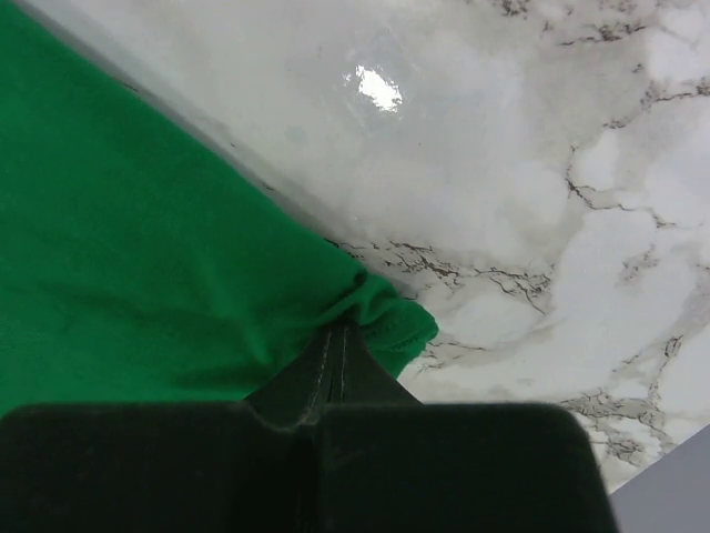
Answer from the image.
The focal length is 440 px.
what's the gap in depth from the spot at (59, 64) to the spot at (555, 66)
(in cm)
2.2cm
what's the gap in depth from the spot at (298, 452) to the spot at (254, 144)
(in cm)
6.9cm
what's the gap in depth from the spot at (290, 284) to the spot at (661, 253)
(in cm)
2.8cm
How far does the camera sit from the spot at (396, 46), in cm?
10.9cm
